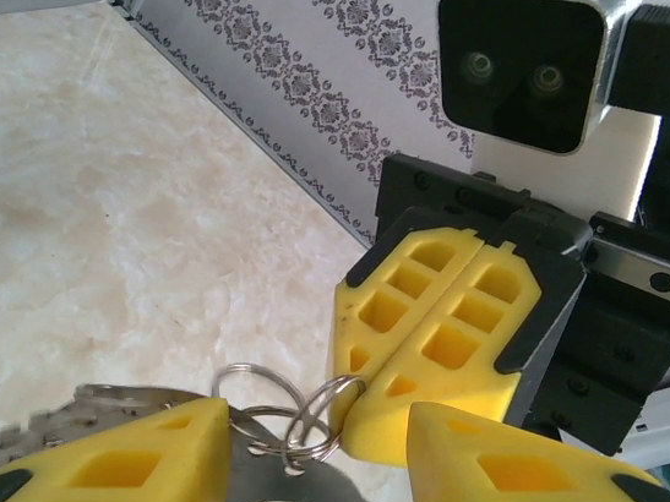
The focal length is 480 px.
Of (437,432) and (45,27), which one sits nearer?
(437,432)

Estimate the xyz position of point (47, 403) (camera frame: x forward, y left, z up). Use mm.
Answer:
(338, 208, -110)

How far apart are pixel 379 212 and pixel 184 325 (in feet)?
1.051

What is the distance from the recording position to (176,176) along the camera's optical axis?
0.549 metres

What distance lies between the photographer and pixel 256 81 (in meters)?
0.734

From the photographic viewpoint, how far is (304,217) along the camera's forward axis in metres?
0.656

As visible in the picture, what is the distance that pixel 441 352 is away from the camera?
0.118m

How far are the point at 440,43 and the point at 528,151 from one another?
0.150 feet

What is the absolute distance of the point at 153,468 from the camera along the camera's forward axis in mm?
71

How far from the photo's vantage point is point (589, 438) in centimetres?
15.4

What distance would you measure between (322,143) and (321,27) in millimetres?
167

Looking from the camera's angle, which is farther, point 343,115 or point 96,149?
point 343,115

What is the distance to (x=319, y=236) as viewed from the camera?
0.653 meters

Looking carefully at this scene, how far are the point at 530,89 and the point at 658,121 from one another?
3.4cm

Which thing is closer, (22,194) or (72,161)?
(22,194)

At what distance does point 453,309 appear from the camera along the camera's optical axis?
0.394 feet

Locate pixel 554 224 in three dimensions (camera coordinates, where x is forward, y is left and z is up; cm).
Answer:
(13.6, -6.1, 0.7)
